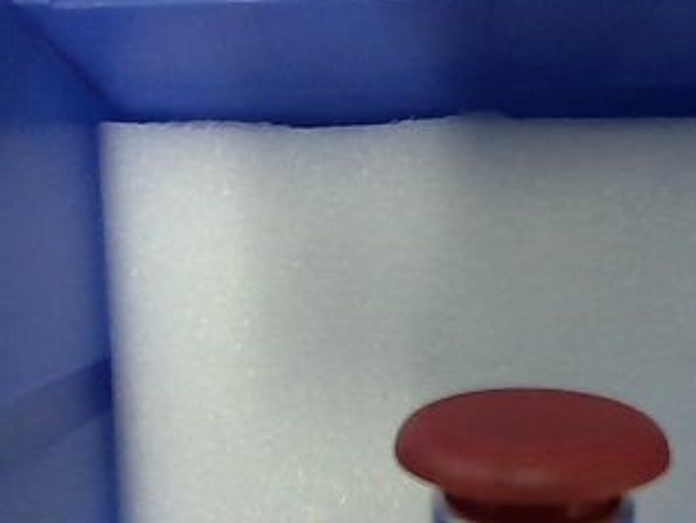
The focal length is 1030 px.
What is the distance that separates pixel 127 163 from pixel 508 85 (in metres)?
0.085

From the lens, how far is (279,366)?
0.233 meters

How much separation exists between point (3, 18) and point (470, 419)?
0.111 meters

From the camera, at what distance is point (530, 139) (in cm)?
22.3

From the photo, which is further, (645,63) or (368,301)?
(368,301)

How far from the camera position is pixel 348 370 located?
23.1cm

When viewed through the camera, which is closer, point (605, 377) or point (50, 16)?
point (50, 16)

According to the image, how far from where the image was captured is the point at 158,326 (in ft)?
0.769

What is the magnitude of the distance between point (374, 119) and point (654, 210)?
6.5 centimetres

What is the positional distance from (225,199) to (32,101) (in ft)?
0.153

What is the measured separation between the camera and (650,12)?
0.189 meters

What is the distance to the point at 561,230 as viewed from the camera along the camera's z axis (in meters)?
0.223

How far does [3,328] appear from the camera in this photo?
0.191 metres

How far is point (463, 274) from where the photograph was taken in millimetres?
227

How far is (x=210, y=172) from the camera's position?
0.230 m

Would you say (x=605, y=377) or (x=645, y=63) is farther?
(x=605, y=377)

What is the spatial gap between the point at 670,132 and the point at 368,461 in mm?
99

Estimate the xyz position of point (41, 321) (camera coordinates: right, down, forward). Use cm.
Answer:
(-5.9, 1.2, 20.6)

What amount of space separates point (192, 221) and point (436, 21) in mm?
73

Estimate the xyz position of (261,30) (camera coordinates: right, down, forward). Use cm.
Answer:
(-1.7, -4.5, 20.0)

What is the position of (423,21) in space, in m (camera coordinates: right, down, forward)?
(0.014, -0.046, 0.195)
